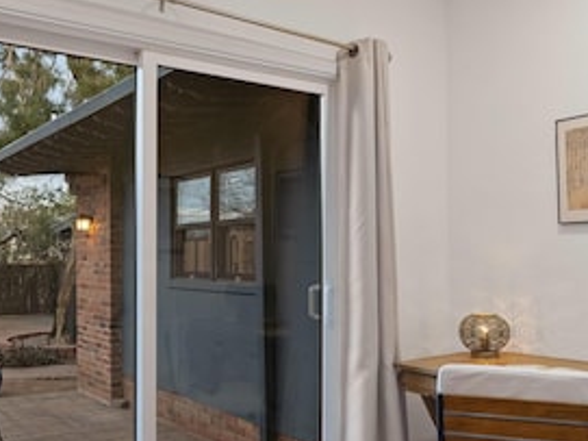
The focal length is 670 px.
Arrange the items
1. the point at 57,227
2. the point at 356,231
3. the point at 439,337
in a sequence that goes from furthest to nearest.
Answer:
1. the point at 439,337
2. the point at 356,231
3. the point at 57,227

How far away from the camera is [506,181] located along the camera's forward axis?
136 inches

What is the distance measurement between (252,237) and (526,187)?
133 cm

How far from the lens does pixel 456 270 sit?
3.65 m

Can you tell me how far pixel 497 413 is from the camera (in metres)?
2.22

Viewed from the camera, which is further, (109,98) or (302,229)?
(302,229)

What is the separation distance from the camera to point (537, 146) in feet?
10.9

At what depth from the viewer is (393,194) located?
3418 millimetres

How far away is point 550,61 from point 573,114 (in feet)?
0.93

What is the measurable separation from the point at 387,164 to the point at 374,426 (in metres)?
1.17

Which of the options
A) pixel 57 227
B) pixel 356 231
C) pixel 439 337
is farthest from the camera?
pixel 439 337

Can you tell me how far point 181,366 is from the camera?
9.28 feet

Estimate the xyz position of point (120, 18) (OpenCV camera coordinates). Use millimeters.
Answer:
(-666, -765, 2528)

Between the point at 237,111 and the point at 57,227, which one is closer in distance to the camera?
the point at 57,227

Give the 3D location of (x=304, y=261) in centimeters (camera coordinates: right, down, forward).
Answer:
(4, 21, 330)

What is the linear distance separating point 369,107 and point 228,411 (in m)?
1.52

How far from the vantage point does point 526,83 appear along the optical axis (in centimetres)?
340

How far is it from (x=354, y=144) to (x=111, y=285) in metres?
1.25

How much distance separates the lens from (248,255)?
310 centimetres

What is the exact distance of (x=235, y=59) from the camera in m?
2.90

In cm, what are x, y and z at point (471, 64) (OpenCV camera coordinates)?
(89, -80, 365)

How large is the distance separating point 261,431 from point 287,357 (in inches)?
14.6

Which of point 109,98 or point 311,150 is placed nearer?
point 109,98
